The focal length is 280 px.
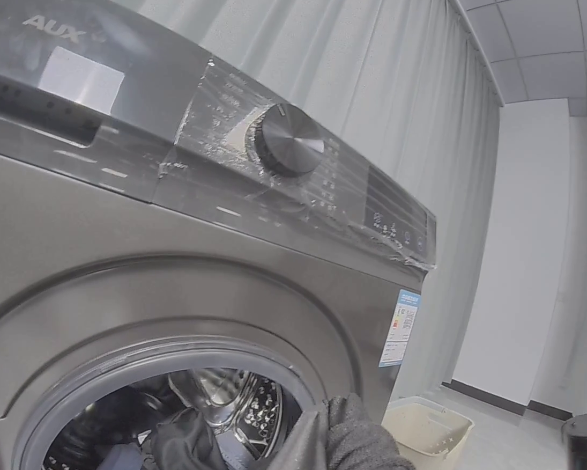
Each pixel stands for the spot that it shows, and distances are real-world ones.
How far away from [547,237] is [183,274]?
262.5cm

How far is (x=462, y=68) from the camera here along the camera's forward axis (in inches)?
65.80

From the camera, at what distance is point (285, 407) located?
320 mm

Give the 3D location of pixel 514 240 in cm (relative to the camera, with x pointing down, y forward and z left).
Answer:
(0.9, 190.7, -184.9)

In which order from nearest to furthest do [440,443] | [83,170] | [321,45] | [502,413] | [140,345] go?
[83,170], [140,345], [440,443], [321,45], [502,413]

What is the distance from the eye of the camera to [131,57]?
155mm

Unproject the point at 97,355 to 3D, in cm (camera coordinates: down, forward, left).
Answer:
(8.1, 16.5, 14.0)

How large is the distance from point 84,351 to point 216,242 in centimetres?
12.3

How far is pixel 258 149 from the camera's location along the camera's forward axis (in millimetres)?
207

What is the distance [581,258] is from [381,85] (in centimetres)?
213.8

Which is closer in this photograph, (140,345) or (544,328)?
(140,345)

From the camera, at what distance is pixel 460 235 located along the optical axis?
1.715 meters

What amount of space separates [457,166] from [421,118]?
50.9 cm

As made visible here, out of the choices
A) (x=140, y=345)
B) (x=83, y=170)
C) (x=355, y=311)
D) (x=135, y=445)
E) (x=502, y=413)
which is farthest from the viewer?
(x=502, y=413)

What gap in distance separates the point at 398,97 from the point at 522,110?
2.101 meters

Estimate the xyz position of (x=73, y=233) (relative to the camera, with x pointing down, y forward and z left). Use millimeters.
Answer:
(-4, 149, 136)

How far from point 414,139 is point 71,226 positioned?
4.735 feet

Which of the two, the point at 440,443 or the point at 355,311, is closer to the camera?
the point at 355,311

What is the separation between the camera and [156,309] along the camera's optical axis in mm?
191

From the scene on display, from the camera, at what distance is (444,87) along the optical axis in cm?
148.7

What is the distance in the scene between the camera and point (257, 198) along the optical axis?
0.713ft

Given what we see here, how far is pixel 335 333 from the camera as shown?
0.293 meters

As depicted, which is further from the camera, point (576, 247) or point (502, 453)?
point (576, 247)
